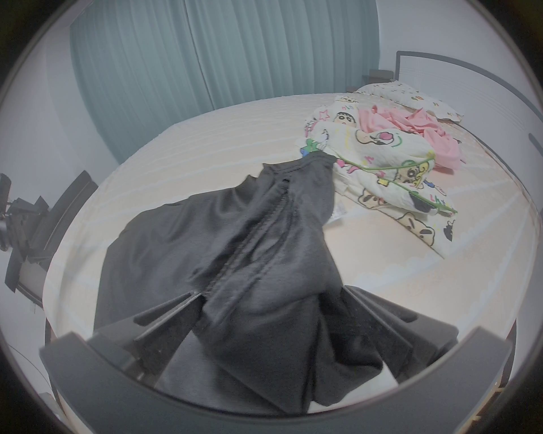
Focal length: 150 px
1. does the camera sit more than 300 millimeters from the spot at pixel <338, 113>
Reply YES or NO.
NO
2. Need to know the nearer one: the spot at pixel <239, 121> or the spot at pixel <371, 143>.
the spot at pixel <371, 143>
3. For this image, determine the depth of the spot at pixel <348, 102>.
218 millimeters
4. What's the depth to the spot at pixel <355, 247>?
126 millimeters
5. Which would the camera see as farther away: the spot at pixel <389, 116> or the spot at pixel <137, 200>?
the spot at pixel <137, 200>
